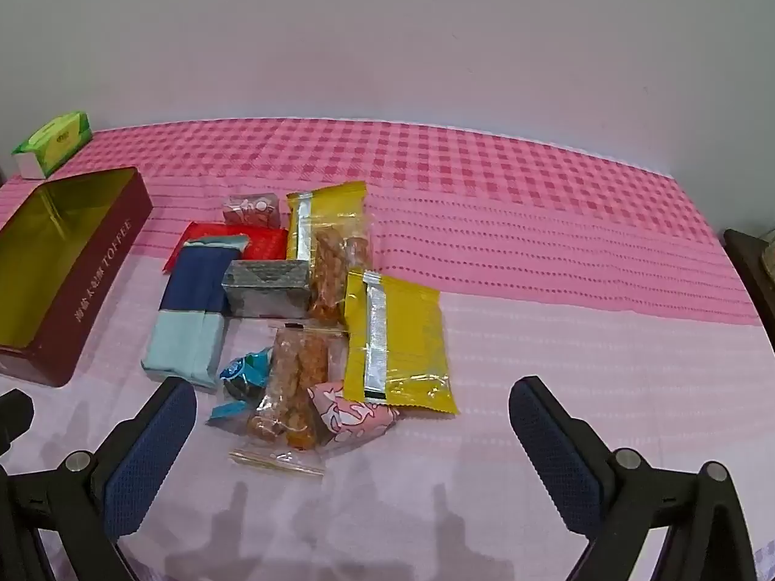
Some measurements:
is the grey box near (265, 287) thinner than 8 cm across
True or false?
true
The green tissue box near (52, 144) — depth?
It's 441 mm away.
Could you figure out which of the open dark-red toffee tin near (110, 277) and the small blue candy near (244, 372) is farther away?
The open dark-red toffee tin, it's more distant.
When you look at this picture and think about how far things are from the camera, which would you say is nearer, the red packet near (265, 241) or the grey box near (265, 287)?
Looks like the grey box.
